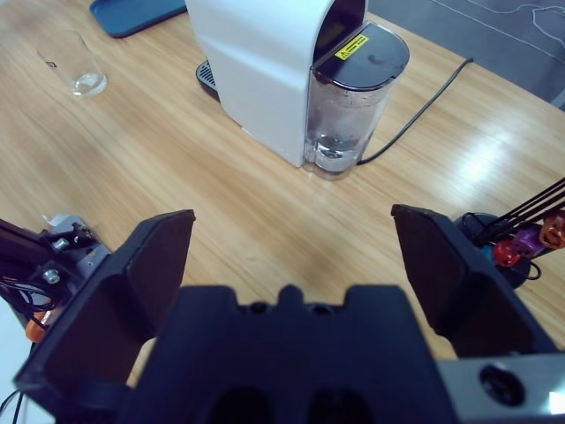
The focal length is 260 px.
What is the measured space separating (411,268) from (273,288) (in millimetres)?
250

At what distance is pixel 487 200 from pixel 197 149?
458 millimetres

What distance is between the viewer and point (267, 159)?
1.378 feet

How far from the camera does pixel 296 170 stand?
0.412 m

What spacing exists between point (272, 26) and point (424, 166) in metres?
0.299

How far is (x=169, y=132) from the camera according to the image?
440mm

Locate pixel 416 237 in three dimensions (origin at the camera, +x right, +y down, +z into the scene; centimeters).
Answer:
(5.2, 0.5, 10.7)

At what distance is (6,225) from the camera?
26.6cm

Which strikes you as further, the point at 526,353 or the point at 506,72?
the point at 506,72

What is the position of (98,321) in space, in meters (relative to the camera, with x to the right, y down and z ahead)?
(-0.052, 0.027, 0.071)

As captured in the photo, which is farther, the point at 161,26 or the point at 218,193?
the point at 161,26

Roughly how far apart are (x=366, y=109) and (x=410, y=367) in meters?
0.278

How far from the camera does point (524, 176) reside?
41.0 centimetres

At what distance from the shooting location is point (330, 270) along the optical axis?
13.78 inches

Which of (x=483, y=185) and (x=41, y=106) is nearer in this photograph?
(x=483, y=185)

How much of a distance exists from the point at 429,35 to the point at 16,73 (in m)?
2.162

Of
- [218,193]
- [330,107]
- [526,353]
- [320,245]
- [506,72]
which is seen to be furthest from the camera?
[506,72]

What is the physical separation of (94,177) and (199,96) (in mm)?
222

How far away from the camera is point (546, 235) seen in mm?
240

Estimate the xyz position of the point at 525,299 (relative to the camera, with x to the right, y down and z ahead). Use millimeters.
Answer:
(308, 97, 336)

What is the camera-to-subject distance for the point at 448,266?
85 millimetres

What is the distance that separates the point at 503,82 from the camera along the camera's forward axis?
492 millimetres

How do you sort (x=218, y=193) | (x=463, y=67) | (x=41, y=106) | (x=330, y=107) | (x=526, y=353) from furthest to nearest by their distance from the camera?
1. (x=463, y=67)
2. (x=41, y=106)
3. (x=218, y=193)
4. (x=330, y=107)
5. (x=526, y=353)
